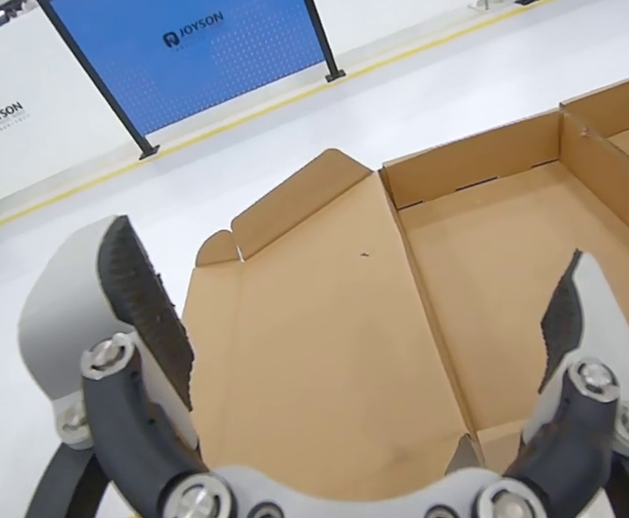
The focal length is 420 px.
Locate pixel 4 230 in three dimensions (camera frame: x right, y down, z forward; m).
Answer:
(-2.104, -0.191, 2.936)

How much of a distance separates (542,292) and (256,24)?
9.041 feet

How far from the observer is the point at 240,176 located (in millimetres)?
2261

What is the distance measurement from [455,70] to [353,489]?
239.0 centimetres

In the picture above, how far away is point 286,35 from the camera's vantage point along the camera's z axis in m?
2.64

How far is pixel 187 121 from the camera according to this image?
3.06m

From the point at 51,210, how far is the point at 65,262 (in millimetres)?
3288

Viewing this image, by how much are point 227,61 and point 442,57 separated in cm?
139.3

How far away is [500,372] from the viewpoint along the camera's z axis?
32.2cm

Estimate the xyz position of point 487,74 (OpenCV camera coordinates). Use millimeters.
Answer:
(893, -953, 2047)

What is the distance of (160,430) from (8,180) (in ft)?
12.53

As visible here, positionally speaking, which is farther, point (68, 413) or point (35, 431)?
point (35, 431)

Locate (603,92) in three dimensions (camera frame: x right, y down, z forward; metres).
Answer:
(0.322, -0.185, 0.426)

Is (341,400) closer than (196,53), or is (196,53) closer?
(341,400)

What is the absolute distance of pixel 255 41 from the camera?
2657 millimetres

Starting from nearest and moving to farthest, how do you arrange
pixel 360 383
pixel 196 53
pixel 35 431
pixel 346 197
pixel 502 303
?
pixel 360 383 < pixel 502 303 < pixel 346 197 < pixel 35 431 < pixel 196 53

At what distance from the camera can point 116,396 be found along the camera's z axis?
7.6 cm

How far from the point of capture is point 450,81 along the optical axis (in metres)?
2.14

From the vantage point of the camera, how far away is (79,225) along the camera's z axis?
101.20 inches

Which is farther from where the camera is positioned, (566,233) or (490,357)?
(566,233)

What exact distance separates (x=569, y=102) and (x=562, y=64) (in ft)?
6.04

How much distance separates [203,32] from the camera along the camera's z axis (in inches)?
102.65

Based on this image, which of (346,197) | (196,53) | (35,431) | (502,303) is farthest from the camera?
(196,53)
